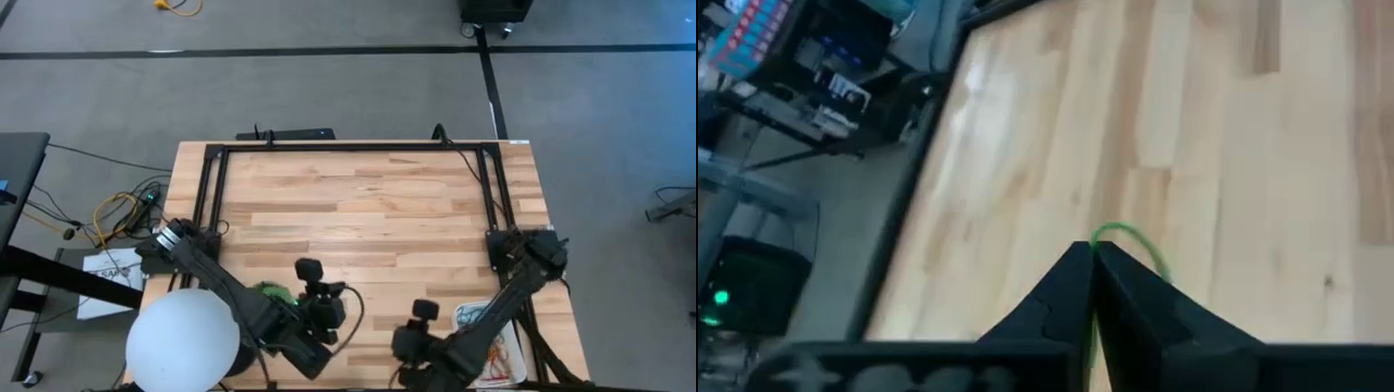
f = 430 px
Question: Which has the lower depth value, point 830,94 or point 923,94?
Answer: point 923,94

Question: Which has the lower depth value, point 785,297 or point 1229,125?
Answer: point 1229,125

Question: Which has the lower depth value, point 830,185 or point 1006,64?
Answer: point 1006,64

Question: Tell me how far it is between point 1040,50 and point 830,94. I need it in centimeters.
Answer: 241.8 cm

